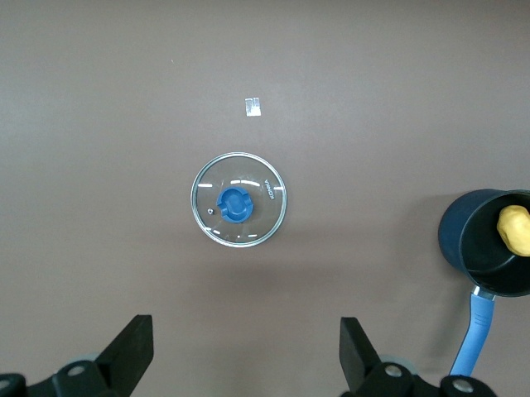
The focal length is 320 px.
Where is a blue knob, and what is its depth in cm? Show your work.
Pixel: (234, 202)
Endpoints: (228, 187), (242, 222)
Apparent size = sqrt((242 - 228)^2 + (222 - 187)^2) = 38 px
Physical size: about 6.1 cm
Depth = focal length * physical size / apparent size = 320 * 6.1 / 38 = 51.4 cm
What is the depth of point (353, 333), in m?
0.130
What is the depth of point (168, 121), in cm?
56.6
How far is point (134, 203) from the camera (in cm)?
58.9
